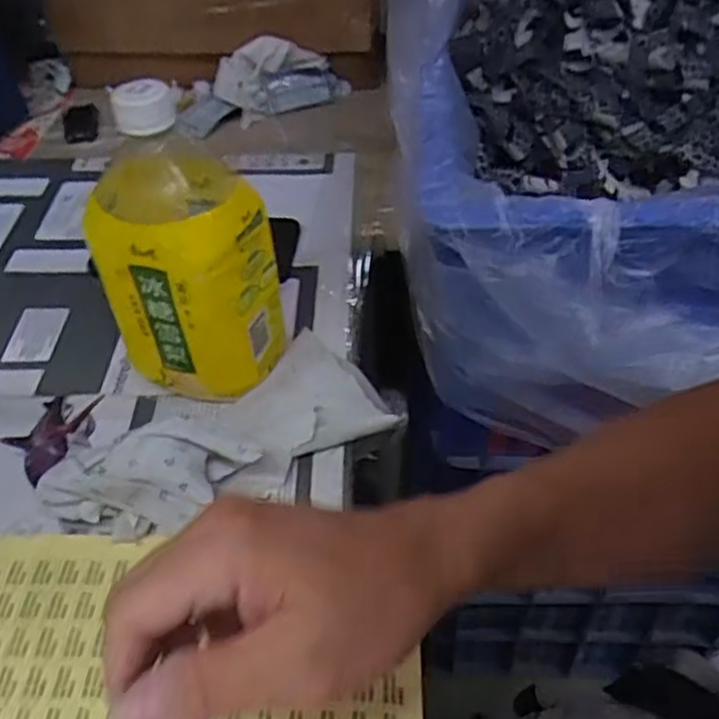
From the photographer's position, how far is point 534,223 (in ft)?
1.540

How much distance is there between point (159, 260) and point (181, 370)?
0.089 m

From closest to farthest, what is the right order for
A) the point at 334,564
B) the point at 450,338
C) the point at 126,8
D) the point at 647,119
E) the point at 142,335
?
1. the point at 334,564
2. the point at 142,335
3. the point at 450,338
4. the point at 126,8
5. the point at 647,119

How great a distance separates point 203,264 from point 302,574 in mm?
214

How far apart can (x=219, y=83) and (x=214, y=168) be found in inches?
14.91

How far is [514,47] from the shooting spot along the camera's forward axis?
39.86 inches

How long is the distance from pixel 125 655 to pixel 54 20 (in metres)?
0.736

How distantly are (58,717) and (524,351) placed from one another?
364 mm

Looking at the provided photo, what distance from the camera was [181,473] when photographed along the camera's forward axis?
1.366 feet

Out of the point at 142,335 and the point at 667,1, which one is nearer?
the point at 142,335

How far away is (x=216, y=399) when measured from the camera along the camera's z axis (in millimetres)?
502

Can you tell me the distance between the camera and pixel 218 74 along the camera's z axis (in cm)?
78.5

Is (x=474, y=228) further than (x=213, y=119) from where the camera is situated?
No

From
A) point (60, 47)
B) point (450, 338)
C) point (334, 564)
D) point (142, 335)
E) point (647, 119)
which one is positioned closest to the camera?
point (334, 564)

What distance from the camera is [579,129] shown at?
100.8cm

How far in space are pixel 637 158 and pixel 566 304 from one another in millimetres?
643

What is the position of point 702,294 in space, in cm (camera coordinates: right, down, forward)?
(23.5, -4.4, 51.0)

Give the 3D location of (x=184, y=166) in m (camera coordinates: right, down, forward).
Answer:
(-0.106, -0.117, 0.450)

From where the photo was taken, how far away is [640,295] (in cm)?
49.3

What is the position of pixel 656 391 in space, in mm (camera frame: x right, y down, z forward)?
(210, 22, 525)

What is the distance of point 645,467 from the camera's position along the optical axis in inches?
13.81

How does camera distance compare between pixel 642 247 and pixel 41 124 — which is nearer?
pixel 642 247

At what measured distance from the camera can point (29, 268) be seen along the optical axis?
61.2 cm
